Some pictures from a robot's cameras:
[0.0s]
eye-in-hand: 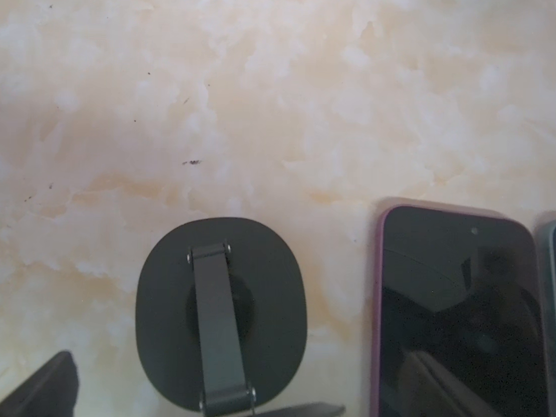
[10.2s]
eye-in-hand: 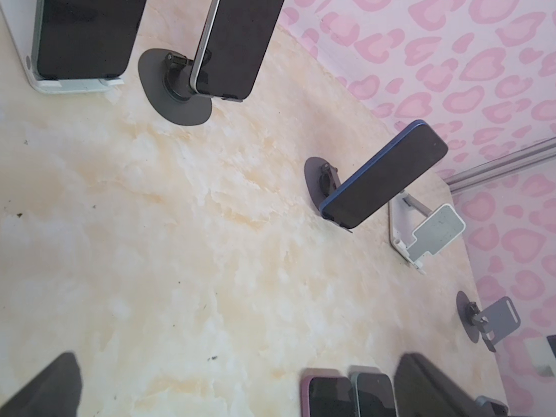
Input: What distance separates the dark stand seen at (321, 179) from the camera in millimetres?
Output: 467mm
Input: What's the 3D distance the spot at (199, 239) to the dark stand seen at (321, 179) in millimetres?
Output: 224mm
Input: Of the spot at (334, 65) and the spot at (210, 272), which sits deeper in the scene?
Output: the spot at (334, 65)
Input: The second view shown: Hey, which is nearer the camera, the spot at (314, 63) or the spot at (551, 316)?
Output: the spot at (314, 63)
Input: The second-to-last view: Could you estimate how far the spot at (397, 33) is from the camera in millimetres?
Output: 210mm
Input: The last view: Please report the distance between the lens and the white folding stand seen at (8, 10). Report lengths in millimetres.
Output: 216mm
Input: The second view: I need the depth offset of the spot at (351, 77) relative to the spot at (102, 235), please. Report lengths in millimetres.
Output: 439mm
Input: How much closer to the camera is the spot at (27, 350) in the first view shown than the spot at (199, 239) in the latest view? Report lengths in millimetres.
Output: 140mm
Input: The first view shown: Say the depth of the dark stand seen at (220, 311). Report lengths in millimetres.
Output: 140mm
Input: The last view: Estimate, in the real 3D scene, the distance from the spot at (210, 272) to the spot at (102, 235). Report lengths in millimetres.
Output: 97mm
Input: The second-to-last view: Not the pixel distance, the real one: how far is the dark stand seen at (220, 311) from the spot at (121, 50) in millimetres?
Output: 159mm
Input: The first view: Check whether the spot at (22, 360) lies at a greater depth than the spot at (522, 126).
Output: nope
